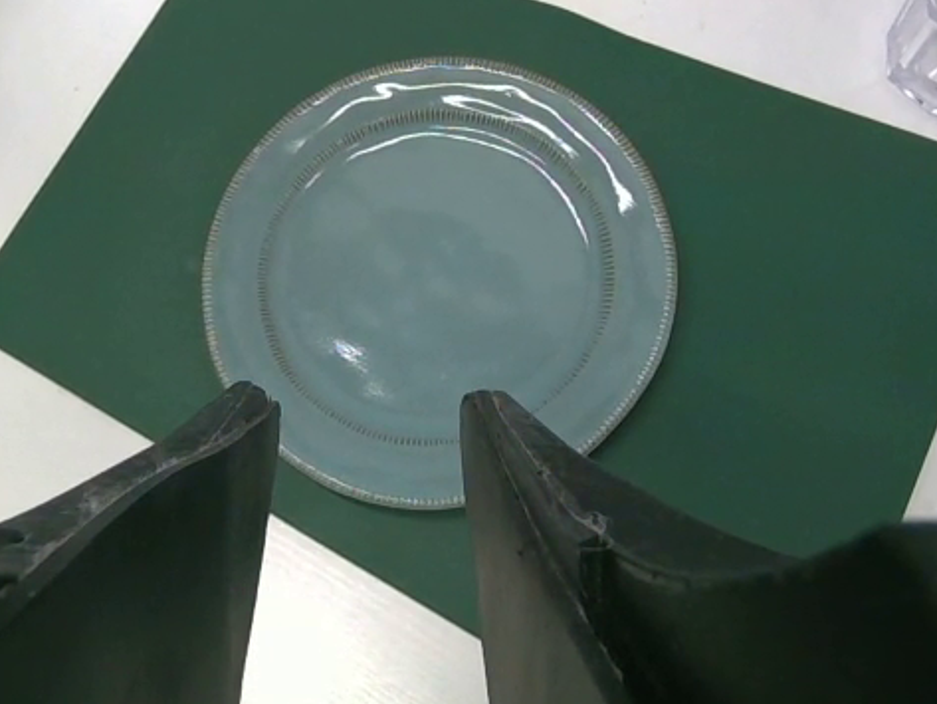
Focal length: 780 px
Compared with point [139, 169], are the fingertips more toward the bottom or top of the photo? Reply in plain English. The fingertips are closer to the bottom edge than point [139, 169].
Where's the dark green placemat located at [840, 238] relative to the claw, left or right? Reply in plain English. Pretty sure it's right.
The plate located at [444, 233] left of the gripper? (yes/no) no
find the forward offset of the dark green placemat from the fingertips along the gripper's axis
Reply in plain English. That'd be 17.2 cm.
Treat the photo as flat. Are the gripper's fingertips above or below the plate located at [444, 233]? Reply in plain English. The gripper's fingertips appear below the plate located at [444, 233] in the photo.
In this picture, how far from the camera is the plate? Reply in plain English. Close to 38.0 cm.
